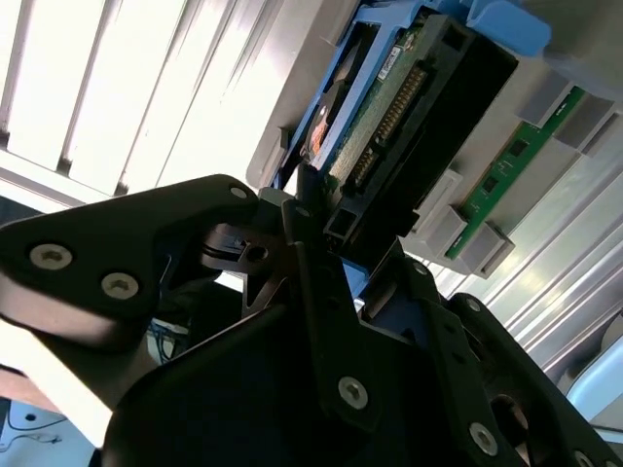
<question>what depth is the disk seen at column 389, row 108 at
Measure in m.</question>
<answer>0.102 metres</answer>
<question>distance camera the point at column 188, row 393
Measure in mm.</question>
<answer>60 millimetres</answer>
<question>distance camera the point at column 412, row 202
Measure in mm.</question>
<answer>111 millimetres</answer>
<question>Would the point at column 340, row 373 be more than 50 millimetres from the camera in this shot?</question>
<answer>Yes</answer>
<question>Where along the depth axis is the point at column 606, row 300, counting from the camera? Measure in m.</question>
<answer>0.354 metres</answer>
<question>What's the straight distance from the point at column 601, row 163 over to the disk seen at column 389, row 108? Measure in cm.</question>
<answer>27.1 centimetres</answer>
